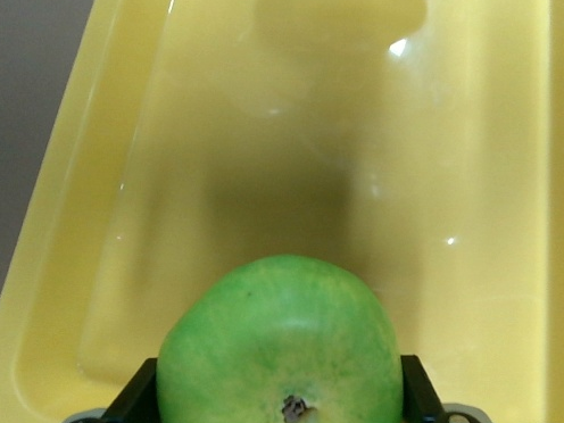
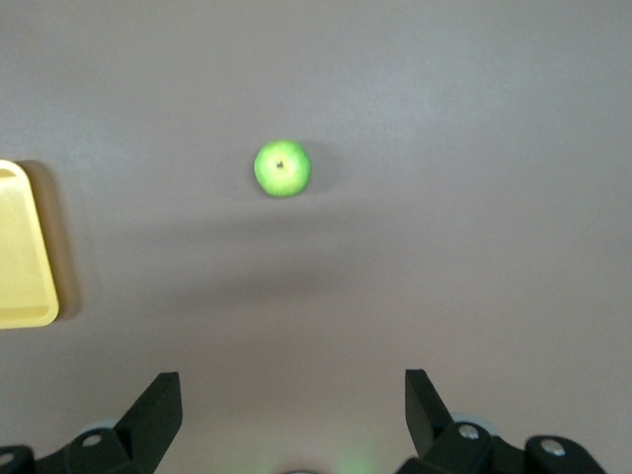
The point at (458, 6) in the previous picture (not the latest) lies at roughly 24.2 cm from the camera.
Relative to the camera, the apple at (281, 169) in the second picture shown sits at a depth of 49.5 cm.
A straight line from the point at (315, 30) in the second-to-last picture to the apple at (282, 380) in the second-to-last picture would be 19.6 cm long.
